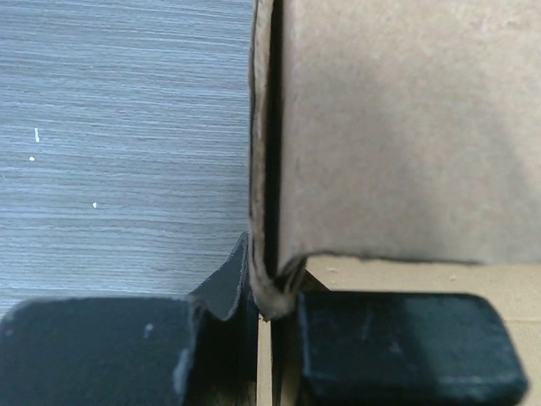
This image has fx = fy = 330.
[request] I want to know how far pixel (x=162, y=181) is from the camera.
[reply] Around 223 mm.
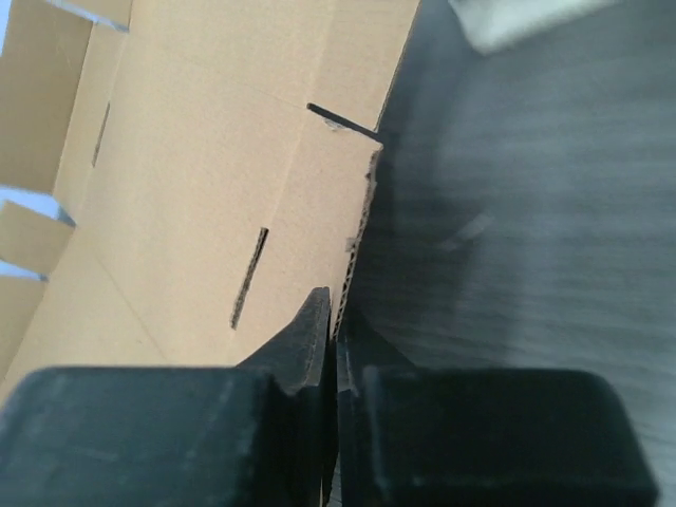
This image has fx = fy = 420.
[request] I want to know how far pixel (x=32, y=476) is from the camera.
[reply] Around 29 mm.
